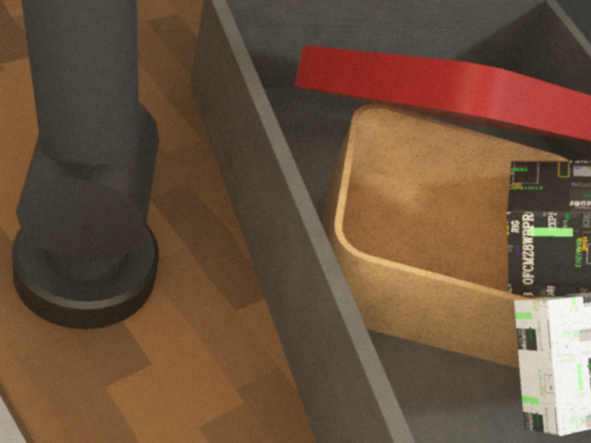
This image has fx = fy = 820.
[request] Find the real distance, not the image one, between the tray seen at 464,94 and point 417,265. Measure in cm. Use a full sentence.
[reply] Measured in 3D, the distance from the tray seen at 464,94 to point 417,265 is 23.0 centimeters.
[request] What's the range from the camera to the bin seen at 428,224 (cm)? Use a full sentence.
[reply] The depth of the bin seen at 428,224 is 79.6 centimeters.
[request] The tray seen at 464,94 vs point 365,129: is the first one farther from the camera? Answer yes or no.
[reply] No.
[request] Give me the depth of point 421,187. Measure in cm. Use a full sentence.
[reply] Seen from the camera, point 421,187 lies at a depth of 82.9 centimeters.
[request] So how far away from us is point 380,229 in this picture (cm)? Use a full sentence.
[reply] Point 380,229 has a depth from the camera of 77.8 centimeters.
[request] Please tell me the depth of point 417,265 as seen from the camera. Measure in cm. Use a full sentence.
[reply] From the viewpoint of this photo, point 417,265 is 75.8 centimeters away.
